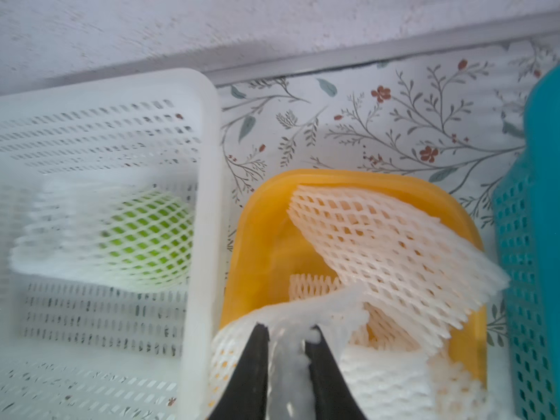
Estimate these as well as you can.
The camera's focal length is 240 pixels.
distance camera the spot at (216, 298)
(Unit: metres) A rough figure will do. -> 0.15 metres.
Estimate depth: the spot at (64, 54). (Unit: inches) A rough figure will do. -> Close to 12 inches.
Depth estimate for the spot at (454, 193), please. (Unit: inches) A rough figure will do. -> Somewhere near 8 inches.
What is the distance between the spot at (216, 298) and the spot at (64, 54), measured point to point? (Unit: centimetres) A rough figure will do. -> I'd say 38 centimetres.
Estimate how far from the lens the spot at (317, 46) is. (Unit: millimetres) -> The camera is 281 millimetres from the spot at (317, 46).
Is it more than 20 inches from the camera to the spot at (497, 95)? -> no
